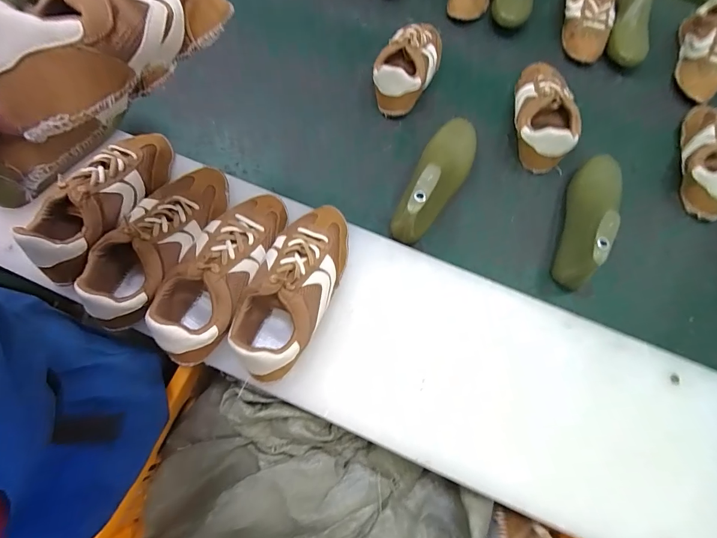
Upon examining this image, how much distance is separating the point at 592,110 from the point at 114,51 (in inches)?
31.31

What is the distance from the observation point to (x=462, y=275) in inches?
19.04

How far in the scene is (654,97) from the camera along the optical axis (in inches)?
27.05

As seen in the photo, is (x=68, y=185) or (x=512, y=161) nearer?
(x=68, y=185)

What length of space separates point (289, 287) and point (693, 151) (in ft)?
2.352

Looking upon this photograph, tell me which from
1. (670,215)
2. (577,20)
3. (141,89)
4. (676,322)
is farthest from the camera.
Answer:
(577,20)

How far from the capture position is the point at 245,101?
0.689 m

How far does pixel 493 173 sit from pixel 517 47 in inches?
12.17

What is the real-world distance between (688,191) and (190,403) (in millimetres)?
872

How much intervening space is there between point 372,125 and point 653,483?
0.637 metres

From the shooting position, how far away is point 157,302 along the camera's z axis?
1.330 ft

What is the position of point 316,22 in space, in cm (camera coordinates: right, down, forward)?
(-8.6, -50.3, 72.7)

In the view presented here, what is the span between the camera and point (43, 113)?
0.222m

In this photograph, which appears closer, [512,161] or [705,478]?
[705,478]

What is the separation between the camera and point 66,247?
0.405 meters

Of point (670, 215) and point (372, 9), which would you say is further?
point (372, 9)

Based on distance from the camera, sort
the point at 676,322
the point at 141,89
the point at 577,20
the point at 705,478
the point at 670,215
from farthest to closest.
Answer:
1. the point at 577,20
2. the point at 670,215
3. the point at 676,322
4. the point at 705,478
5. the point at 141,89

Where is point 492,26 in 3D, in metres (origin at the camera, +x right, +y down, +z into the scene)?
(0.279, -0.507, 0.743)

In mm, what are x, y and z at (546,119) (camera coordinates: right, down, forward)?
(327, -260, 619)

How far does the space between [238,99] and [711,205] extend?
84.6cm

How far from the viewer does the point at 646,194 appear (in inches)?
23.73

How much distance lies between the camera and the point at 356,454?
50.1cm

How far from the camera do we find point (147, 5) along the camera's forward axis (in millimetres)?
274
